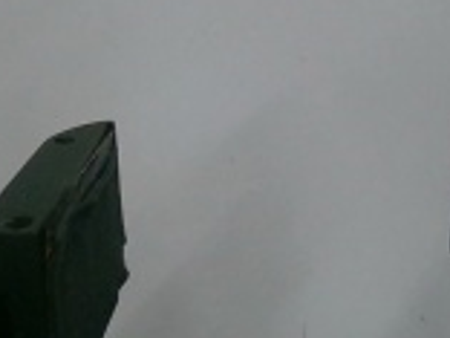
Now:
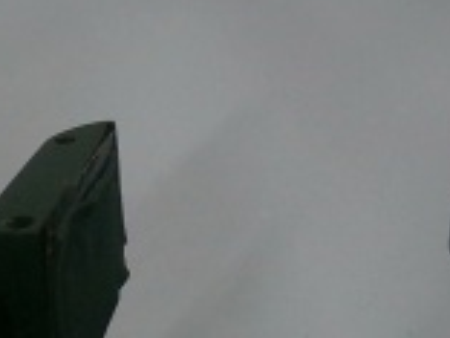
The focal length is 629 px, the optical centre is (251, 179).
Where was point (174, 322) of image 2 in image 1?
[153, 314]
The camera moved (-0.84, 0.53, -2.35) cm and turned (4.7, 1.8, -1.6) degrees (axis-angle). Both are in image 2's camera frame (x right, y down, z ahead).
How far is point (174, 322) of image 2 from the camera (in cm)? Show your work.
Same point in image 1: (153, 314)
Lens distortion: small
Corrected for the turn = (153, 314) rotated by (-4.7, -1.8, 1.6) degrees = (126, 367)
Parallax in x = 126 − 174 = -48 px
Pixels from centre = 126 − 251 = -125 px
Depth = (focal length × move right − pixels from centre × move ahead) / parallax = (629 × (-0.84) − (-125) × (-2.35)) / (-48) = (-528.36 − 293.75) / (-48) = -822.11 / (-48) = 17.1 cm
